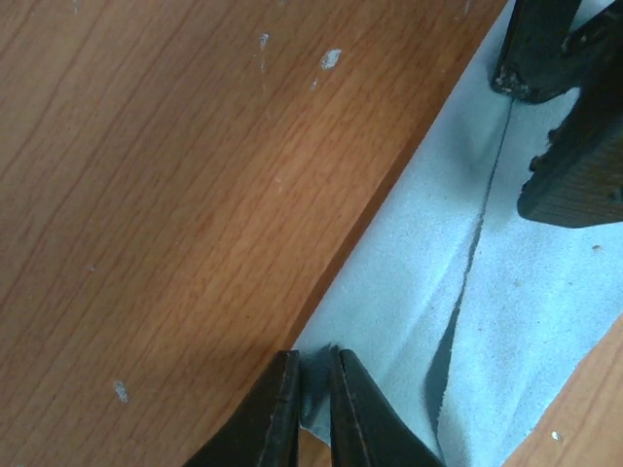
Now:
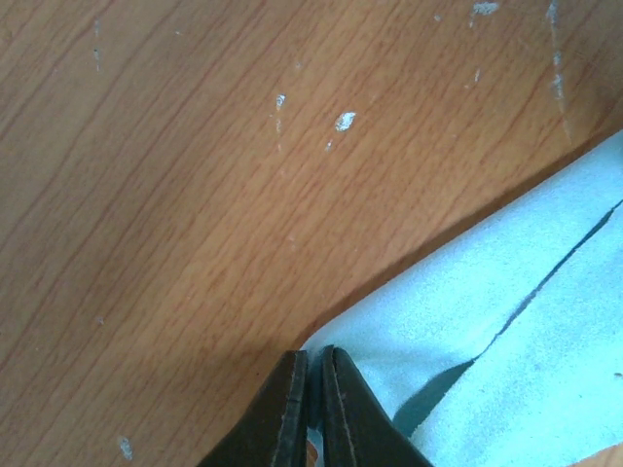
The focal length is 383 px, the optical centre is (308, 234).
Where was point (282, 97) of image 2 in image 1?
[266, 36]
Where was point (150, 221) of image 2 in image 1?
[136, 167]
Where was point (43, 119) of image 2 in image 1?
[22, 65]
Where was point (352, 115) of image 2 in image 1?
[338, 52]
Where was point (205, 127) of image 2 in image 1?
[188, 70]
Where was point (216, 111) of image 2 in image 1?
[199, 52]
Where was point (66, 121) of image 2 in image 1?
[47, 67]
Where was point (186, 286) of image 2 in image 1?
[174, 231]
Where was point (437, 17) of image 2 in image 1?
out of view
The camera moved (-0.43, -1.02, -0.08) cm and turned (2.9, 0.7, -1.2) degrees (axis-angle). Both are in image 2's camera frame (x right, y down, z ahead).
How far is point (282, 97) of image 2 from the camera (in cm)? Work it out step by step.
Match in image 1: (266, 36)
Lens distortion: small
Corrected for the turn = (266, 36) rotated by (-2.9, -0.7, 1.2) degrees = (266, 59)
Shift in y = 59 - 97 = -38 px
Pixels from centre = 59 - 234 = -175 px
Depth = (focal length * move down - pixels from centre * move ahead) / shift = (383 * (-1.02) - (-175) * (-0.08)) / (-38) = (-390.66 - 14) / (-38) = -404.66 / (-38) = 10.6 cm
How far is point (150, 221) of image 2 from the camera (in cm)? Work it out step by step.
Match in image 1: (136, 167)
Lens distortion: small
Corrected for the turn = (136, 167) rotated by (-2.9, -0.7, 1.2) degrees = (133, 183)
Shift in y = 183 - 221 = -38 px
Pixels from centre = 183 - 234 = -51 px
Depth = (focal length * move down - pixels from centre * move ahead) / shift = (383 * (-1.02) - (-51) * (-0.08)) / (-38) = (-390.66 - 4.08) / (-38) = -394.74 / (-38) = 10.4 cm
